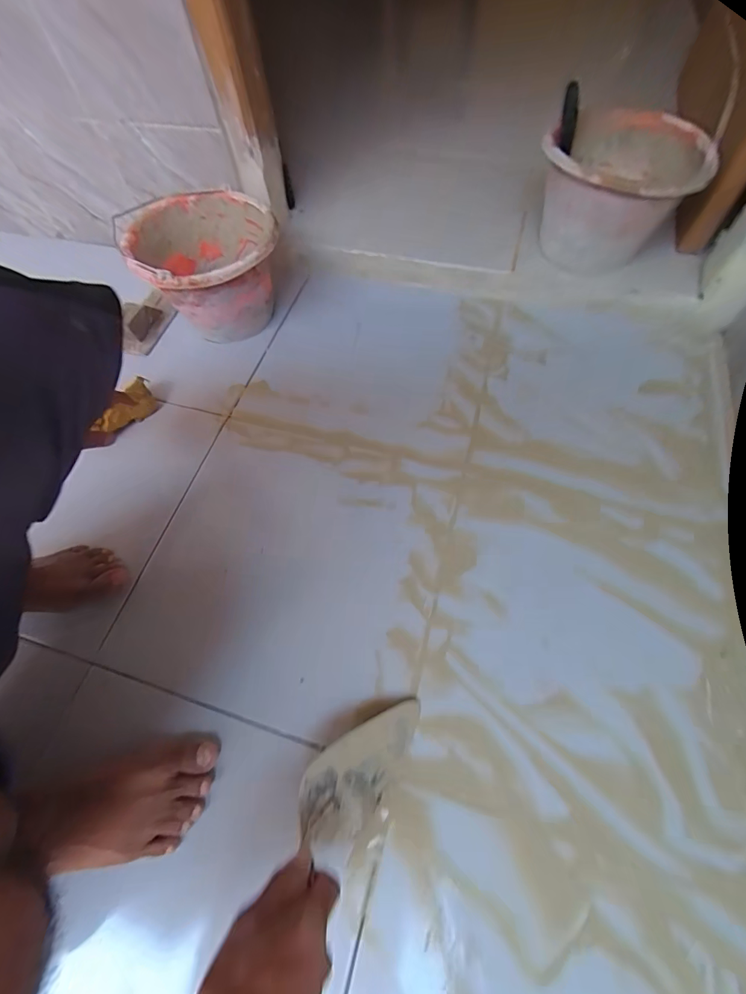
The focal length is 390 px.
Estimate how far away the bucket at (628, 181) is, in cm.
64.1
